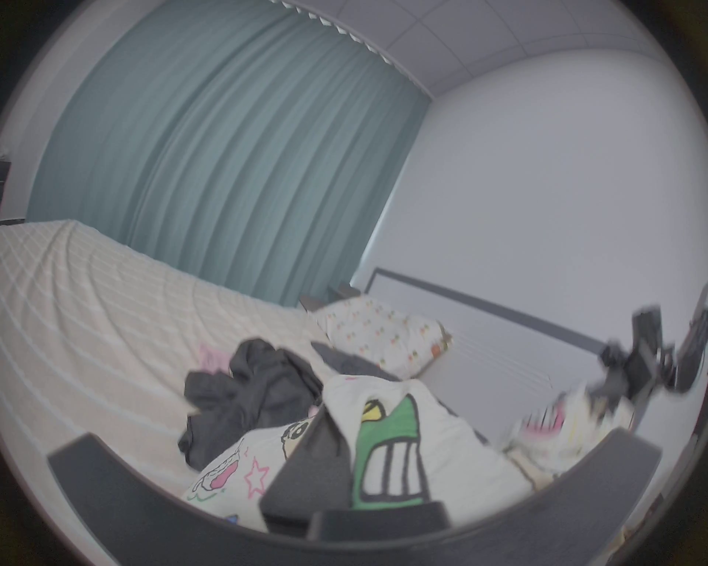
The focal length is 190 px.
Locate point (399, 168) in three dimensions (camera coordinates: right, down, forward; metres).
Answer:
(0.427, -1.044, 1.556)

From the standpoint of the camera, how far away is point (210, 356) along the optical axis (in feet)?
1.29

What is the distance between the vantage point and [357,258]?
5.254 feet

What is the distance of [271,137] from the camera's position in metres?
1.06

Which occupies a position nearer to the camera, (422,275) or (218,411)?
(218,411)

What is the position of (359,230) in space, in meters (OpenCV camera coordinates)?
(0.053, -0.432, 1.560)

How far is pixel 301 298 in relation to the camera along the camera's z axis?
1.50 metres

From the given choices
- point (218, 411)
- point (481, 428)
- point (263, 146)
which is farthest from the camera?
point (263, 146)

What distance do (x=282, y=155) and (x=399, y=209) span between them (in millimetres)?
939

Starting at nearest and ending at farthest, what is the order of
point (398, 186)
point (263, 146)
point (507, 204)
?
point (507, 204) → point (263, 146) → point (398, 186)

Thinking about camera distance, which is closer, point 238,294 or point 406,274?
point 238,294

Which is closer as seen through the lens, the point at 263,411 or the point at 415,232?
the point at 263,411

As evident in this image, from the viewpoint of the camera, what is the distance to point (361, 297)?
45.27 inches

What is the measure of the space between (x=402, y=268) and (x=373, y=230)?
1.908ft

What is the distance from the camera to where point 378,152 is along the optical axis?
4.732 ft

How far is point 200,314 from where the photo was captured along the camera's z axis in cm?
54.8

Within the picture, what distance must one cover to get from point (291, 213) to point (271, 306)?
0.68m

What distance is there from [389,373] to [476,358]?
1.098 feet

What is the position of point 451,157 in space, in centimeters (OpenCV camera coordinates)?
(67.3, -85.6, 106.6)

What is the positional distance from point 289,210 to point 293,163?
342 millimetres

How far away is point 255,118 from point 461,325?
1.73 metres

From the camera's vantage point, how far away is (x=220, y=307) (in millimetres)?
676

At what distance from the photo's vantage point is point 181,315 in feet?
1.55
